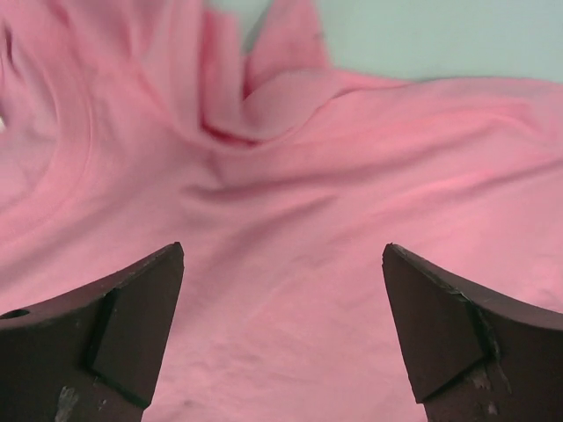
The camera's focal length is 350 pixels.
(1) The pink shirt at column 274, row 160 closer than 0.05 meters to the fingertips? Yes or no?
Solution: no
